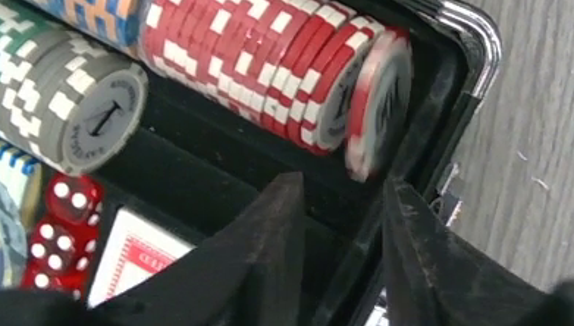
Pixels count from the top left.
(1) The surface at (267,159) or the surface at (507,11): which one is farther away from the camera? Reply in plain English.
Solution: The surface at (267,159) is the more distant one.
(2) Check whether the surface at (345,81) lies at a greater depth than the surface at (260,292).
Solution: Yes
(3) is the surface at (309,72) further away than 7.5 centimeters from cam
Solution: Yes
